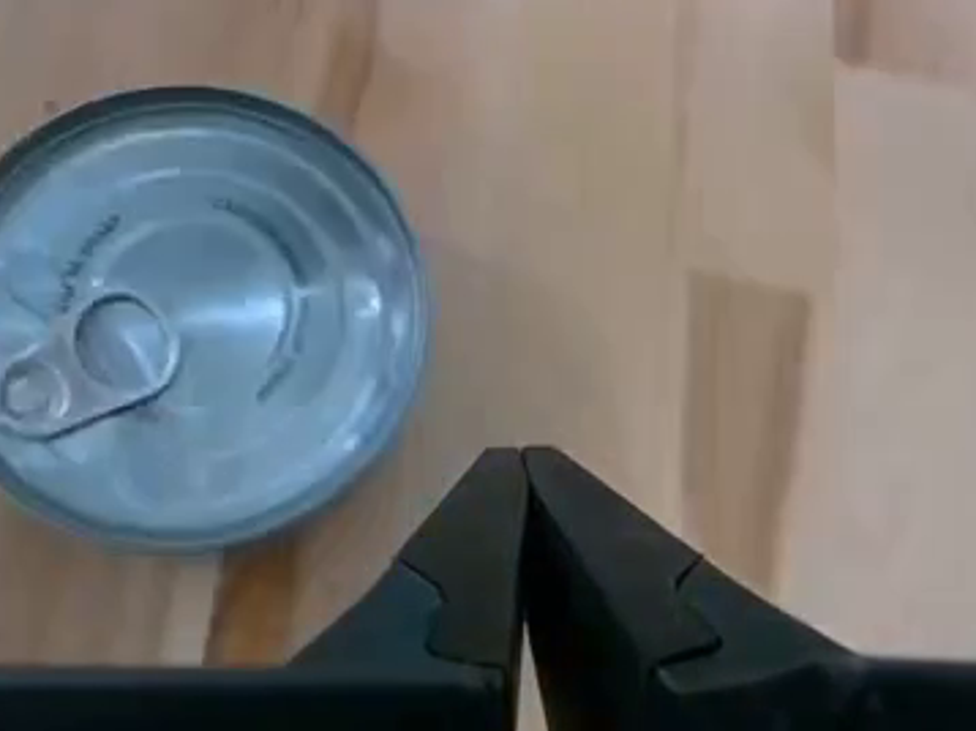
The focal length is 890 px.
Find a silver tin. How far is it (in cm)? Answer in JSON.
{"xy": [178, 328], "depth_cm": 15.8}
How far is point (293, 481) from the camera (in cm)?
15.4
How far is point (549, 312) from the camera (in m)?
0.20
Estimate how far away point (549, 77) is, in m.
0.22
